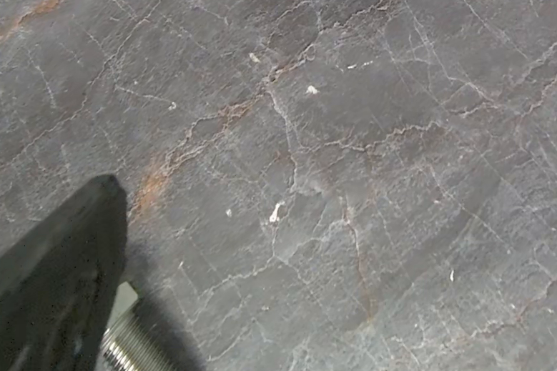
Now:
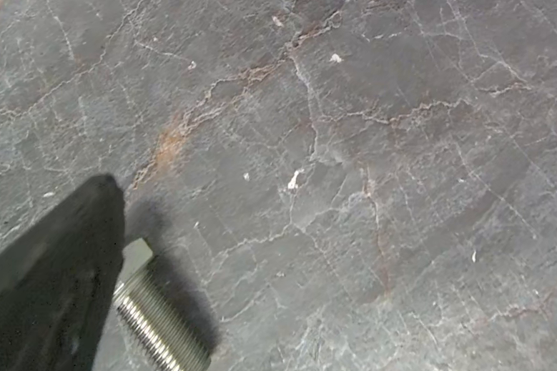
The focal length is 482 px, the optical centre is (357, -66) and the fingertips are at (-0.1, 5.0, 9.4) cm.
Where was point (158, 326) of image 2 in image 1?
[145, 370]
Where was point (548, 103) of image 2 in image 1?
[515, 120]
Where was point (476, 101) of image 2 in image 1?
[447, 123]
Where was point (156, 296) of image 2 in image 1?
[141, 340]
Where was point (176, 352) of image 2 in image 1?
out of view
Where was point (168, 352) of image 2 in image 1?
out of view
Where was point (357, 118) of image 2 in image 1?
[334, 147]
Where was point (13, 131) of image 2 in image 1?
out of view
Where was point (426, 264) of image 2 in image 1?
[406, 286]
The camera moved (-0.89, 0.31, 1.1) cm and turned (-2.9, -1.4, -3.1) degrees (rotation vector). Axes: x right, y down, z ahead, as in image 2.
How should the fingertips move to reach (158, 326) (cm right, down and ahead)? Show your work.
In image 1: (145, 370)
Lens distortion: small, but non-square pixels can throw off triangulation
Estimated depth ~ 17.3 cm
Right of the camera ~ -7.2 cm
Down from the camera ~ 13.2 cm
Offset = (right, down, depth) - fingertips = (-7.2, 13.2, 17.3) - (-0.1, 5.0, 9.4) = (-7.1, 8.2, 7.9) cm
Would the fingertips close on that exact spot? no
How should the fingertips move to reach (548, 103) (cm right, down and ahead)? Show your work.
In image 1: (515, 120)
Lens distortion: small
Corrected for the turn = (515, 120) rotated by (2.9, 1.4, 3.1) degrees = (516, 102)
Disparity in x = 516 - 548 = -32 px
Pixels from centre = 516 - 357 = 159 px
Depth = (focal length * move right - pixels from centre * move ahead) / disparity = (482 * (-0.89) - 159 * 1.1) / (-32) = (-428.98 - 174.9) / (-32) = -603.88 / (-32) = 18.9 cm
Right of the camera ~ 7.5 cm
Down from the camera ~ 6.2 cm
Offset = (right, down, depth) - fingertips = (7.5, 6.2, 18.9) - (-0.1, 5.0, 9.4) = (7.6, 1.2, 9.5) cm
Would the fingertips close on that exact spot? no
